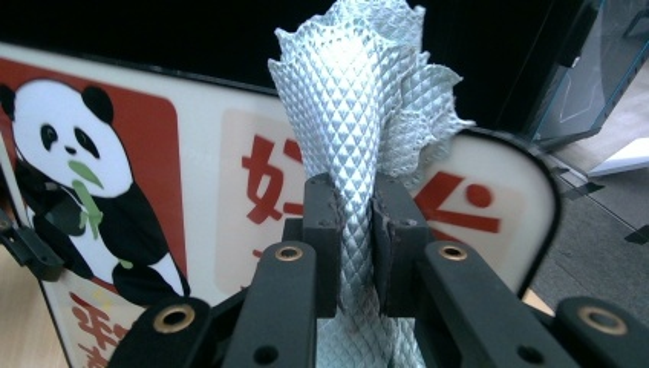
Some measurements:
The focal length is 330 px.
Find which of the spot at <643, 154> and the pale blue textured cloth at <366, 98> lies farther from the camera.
the spot at <643, 154>
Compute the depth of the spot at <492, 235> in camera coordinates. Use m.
0.110 m
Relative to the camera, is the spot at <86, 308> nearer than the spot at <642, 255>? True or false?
true
